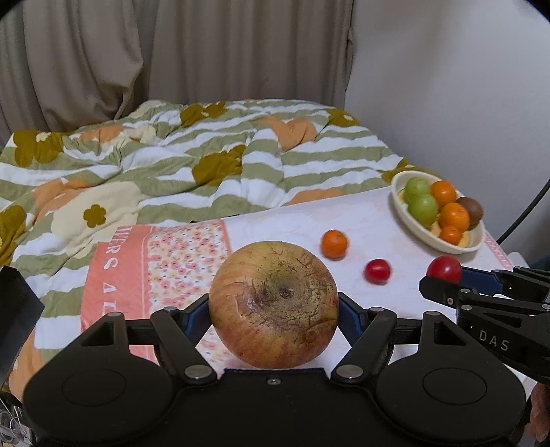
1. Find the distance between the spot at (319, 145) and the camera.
About 0.901 meters
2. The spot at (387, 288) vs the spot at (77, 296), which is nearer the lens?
The spot at (387, 288)
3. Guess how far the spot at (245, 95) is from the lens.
About 1.252 meters
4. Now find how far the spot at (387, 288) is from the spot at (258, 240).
About 0.178 meters
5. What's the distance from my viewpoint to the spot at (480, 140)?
About 0.651 meters
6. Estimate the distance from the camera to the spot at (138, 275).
About 0.280 meters
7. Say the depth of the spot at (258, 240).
About 0.337 meters
